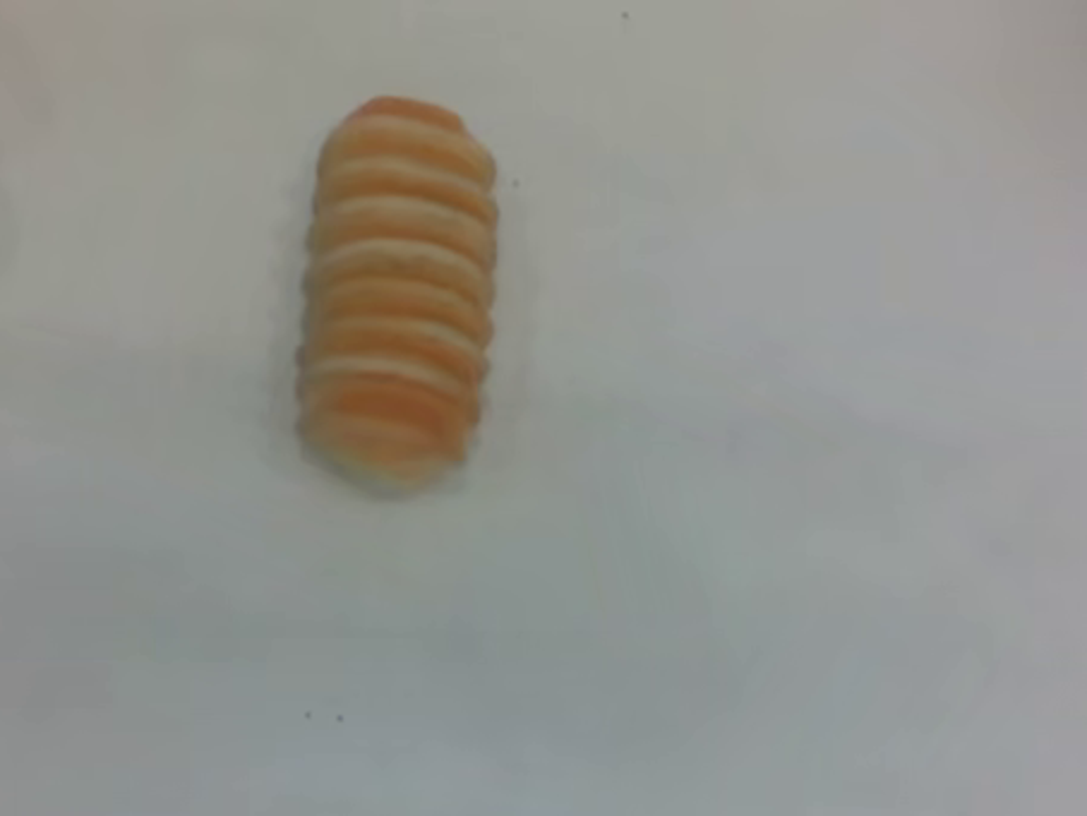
### Estimate the bread's real width, not how big it looks in the image. [centimeters]
6.1 cm.

### So how far away from us is the bread in this picture in centimeters?
46.3 cm.

